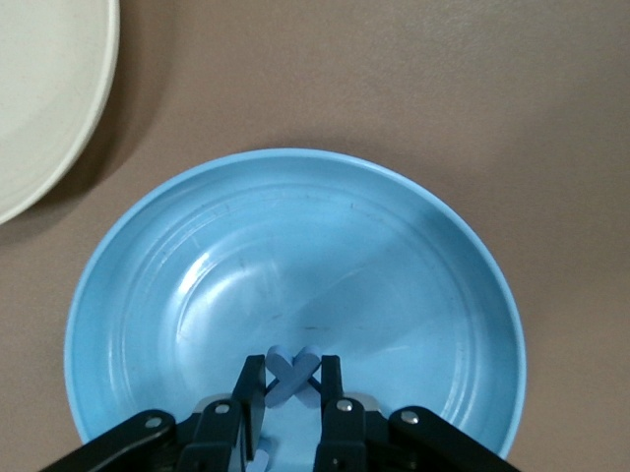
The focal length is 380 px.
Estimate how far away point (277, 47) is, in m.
0.167
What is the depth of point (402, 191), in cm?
15.3
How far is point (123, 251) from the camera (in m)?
0.163
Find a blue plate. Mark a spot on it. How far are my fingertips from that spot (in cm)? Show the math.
Where the fingertips would meet: pixel (292, 376), depth ≈ 16.4 cm
Blue plate: pixel (293, 248), depth ≈ 17.7 cm
Forward = object depth − fingertip depth = 17.7 − 16.4 = 1.3 cm
Right of the fingertips ≈ 0.0 cm
Down from the fingertips ≈ -5.5 cm
Total distance = √(forward² + right² + down²) = √(1.3² + 0.0² + (-5.5)²) = 5.7 cm
